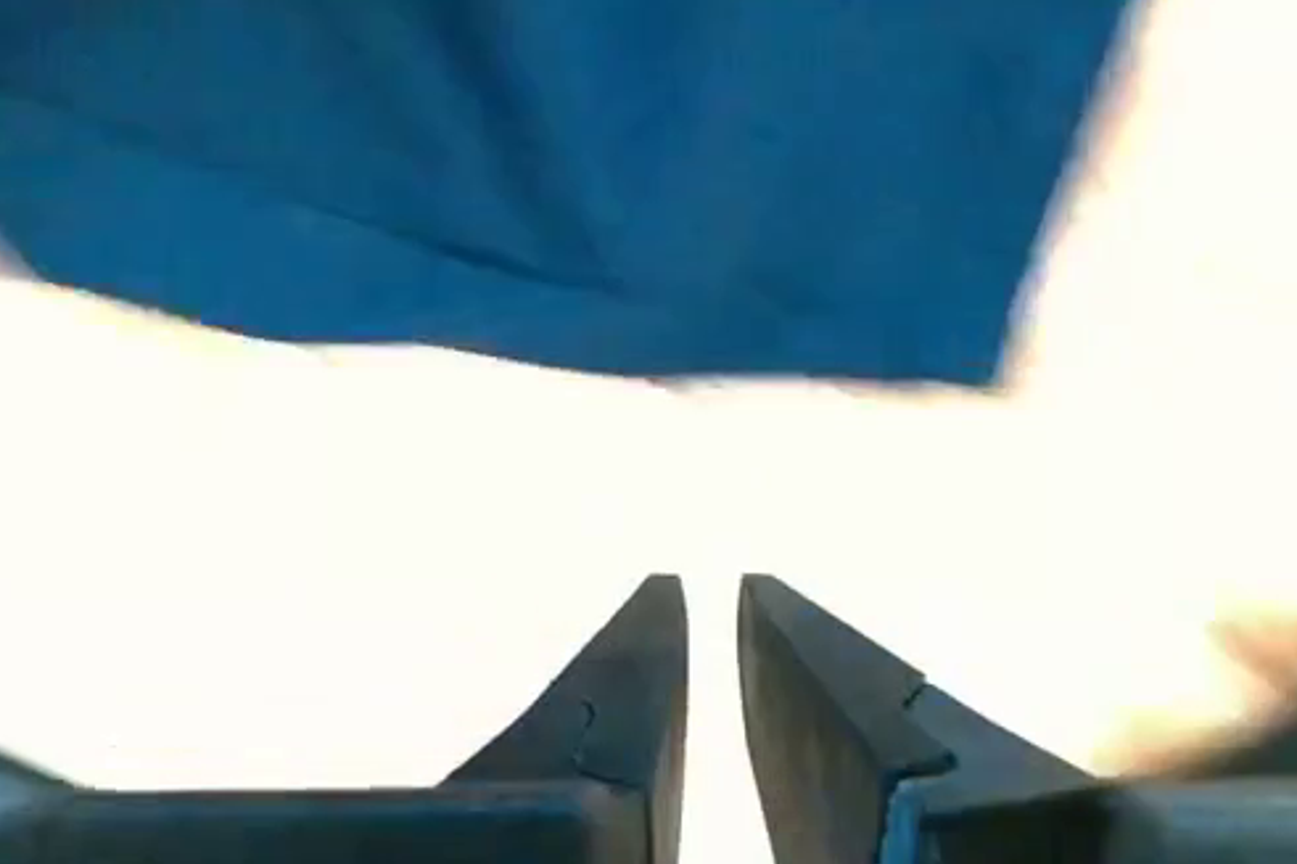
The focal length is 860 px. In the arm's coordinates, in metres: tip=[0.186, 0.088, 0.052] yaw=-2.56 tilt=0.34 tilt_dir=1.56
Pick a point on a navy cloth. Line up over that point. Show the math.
Navy cloth: at (619, 180)
Going straight down, the gripper lands at: (760, 367)
Error right in the picture ≈ -0.027 m
Error up in the picture ≈ 0.032 m
Picture right, in the arm's axes = (cos(yaw), sin(yaw)) = (cos(-2.56), sin(-2.56)) = (-0.836, -0.549)
Picture up, in the arm's axes = (-sin(yaw), cos(yaw)) = (0.549, -0.836)
Move = error right · picture right + error up · picture up = -0.027 · (-0.836, -0.549) + 0.032 · (0.549, -0.836) = (0.040, -0.012) m
New position = tip + move = (0.186, 0.088) + (0.040, -0.012) = (0.226, 0.076) m
Distance to move = √(0.040² + (-0.012)²) = 0.042 m
Already lined up (within 0.02 m)? 0.042 ≥ 0.02, so no
